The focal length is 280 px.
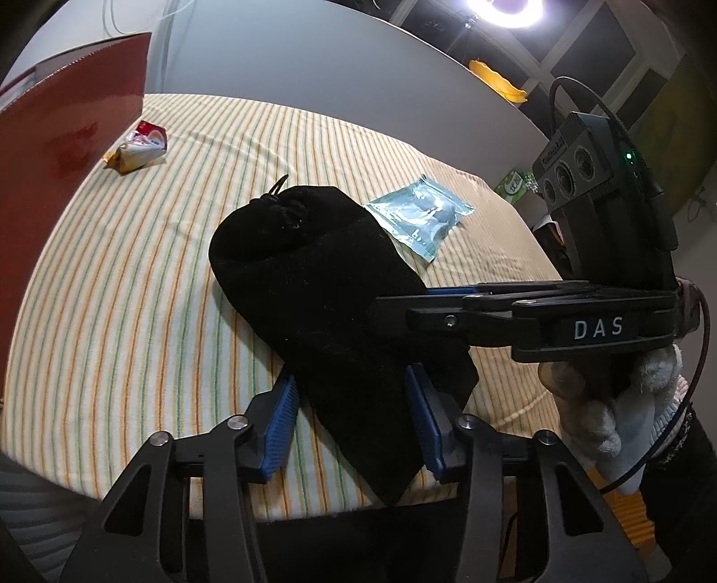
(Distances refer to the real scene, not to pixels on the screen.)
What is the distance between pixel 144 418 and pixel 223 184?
163 mm

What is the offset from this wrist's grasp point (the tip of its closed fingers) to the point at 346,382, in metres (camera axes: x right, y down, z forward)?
(-0.003, 0.001, -0.018)

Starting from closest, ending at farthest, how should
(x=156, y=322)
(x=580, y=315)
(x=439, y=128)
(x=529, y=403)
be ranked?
(x=580, y=315) → (x=156, y=322) → (x=529, y=403) → (x=439, y=128)

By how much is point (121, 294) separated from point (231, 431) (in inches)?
4.03

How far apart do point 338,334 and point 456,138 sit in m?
0.820

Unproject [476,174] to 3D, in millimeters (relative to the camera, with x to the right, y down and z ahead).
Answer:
(415, -422, 807)

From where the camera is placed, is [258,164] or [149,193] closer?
[149,193]

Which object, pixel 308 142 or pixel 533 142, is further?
pixel 533 142

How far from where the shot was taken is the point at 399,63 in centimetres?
48.7

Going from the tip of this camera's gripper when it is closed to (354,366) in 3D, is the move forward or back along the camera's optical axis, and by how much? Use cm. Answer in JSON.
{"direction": "back", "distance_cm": 2.0}

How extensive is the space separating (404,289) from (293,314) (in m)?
0.053

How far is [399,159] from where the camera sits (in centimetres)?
32.2

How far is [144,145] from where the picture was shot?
14.1 cm

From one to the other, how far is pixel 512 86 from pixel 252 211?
3.004 feet

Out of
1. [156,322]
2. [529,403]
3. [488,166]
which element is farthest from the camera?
[488,166]

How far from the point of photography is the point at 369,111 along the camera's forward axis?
1.978 feet

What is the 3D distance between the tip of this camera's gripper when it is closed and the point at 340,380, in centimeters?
1.9

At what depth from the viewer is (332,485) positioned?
0.106 metres

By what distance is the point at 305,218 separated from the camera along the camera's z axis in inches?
4.77

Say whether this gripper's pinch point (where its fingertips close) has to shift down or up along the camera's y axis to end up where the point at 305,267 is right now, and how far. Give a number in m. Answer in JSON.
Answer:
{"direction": "up", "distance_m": 0.048}

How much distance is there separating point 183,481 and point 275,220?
0.109m

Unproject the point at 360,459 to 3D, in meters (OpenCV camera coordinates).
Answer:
(0.003, 0.073, 0.110)

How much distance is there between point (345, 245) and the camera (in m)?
0.122

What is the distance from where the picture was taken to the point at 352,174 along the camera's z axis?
249mm

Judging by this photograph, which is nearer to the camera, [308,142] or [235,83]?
[308,142]

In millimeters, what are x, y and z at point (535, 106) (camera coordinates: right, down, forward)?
(1162, -1230, 1149)

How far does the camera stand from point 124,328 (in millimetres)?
100
